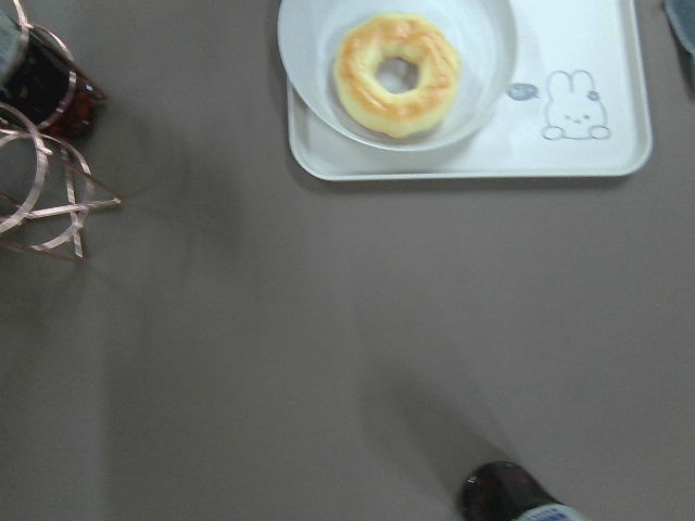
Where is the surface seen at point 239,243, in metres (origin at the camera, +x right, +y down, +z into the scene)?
(-0.092, -0.017, 0.426)

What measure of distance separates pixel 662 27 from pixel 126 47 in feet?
1.57

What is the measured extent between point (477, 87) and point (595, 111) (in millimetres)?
107

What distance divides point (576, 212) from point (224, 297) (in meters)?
0.31

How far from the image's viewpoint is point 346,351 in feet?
1.38

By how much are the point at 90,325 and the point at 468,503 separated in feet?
1.10

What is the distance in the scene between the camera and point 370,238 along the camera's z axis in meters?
0.43

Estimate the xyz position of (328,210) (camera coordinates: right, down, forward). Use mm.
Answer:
(-17, -46, 430)

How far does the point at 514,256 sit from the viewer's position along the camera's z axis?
0.43 metres

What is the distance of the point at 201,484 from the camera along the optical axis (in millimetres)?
408

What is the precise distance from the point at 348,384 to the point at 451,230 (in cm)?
15.6

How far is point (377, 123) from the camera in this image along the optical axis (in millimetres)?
404

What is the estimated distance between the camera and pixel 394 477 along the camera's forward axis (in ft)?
1.34

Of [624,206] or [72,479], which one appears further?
[624,206]

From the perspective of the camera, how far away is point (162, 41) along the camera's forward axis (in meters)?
0.44

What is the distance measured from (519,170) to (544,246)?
0.223 ft

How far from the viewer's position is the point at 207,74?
44.1 centimetres

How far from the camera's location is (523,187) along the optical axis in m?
0.43

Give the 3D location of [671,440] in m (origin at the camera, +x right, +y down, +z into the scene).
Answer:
(0.268, 0.146, 0.416)
